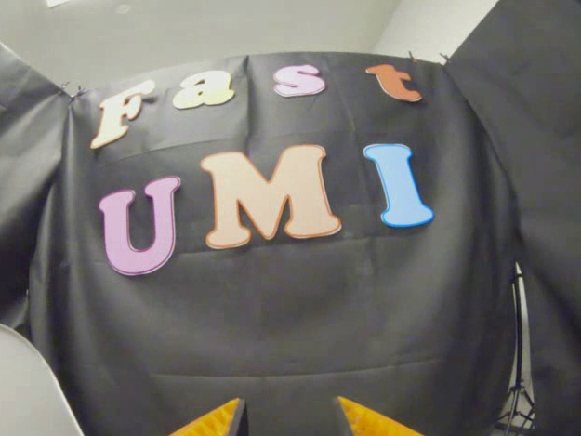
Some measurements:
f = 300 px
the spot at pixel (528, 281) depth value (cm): 69.2
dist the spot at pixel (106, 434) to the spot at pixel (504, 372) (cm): 121.5
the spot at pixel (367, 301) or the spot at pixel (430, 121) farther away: spot at pixel (430, 121)
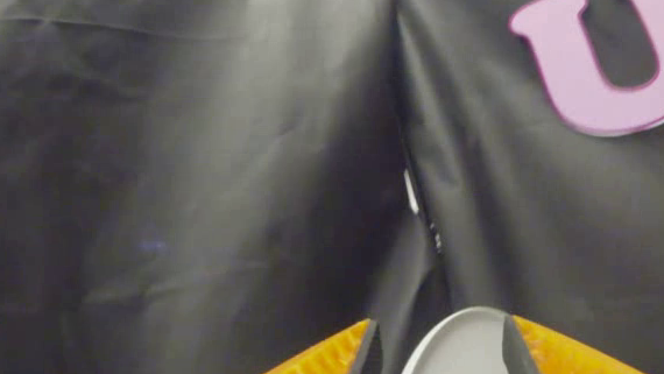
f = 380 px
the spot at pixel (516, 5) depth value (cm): 55.7
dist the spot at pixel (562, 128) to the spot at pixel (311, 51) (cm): 42.2
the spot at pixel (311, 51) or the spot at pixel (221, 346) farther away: spot at pixel (311, 51)
